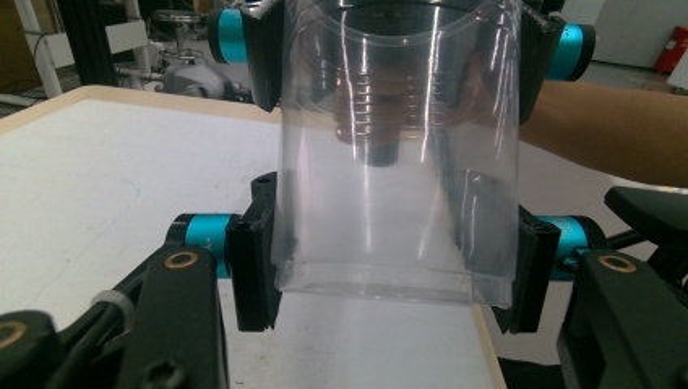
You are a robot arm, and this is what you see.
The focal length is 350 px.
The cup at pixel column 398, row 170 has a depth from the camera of 0.077 m.
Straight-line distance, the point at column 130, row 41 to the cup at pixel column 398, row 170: 2.852 m.
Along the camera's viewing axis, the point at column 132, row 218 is 0.308 m out.
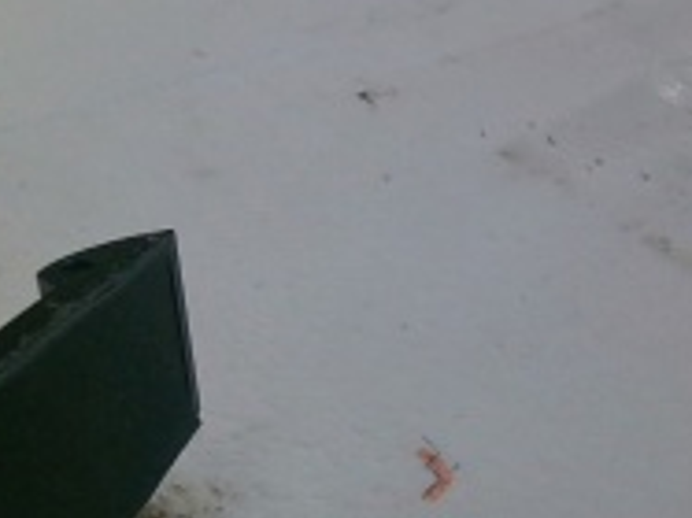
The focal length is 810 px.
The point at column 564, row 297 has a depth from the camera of 0.184 m.
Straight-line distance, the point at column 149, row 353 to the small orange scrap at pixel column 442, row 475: 0.073 m.
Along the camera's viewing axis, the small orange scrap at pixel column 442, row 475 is 0.147 m out.
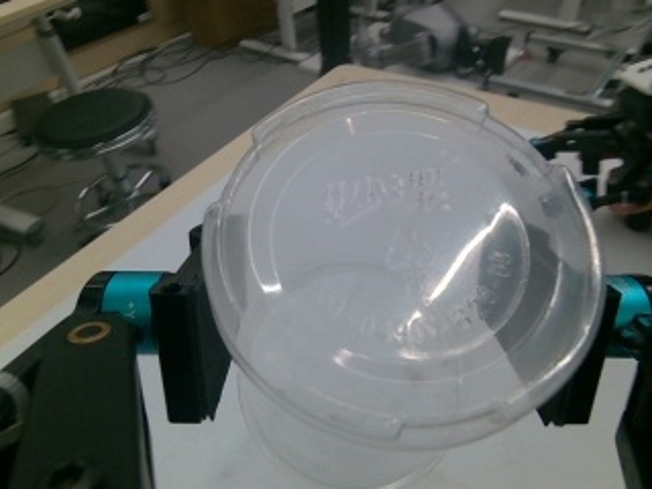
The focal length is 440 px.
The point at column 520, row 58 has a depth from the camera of 2.299 m.
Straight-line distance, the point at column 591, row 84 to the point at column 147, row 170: 1.995 m.
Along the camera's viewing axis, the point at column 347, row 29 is 1.472 m out.
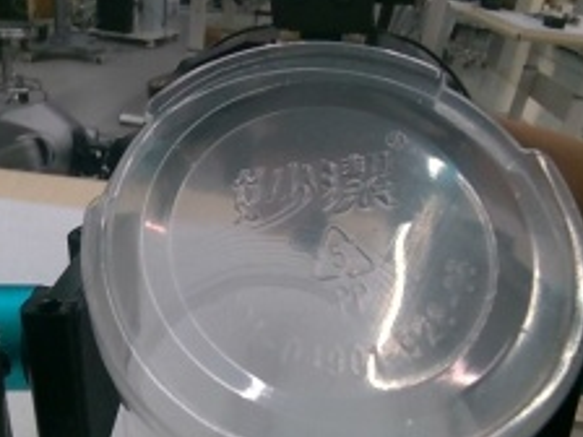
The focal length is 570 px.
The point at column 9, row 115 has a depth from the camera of 2.021 m.
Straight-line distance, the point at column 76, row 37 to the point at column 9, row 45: 1.862 m.
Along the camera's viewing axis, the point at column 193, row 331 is 0.078 m out.
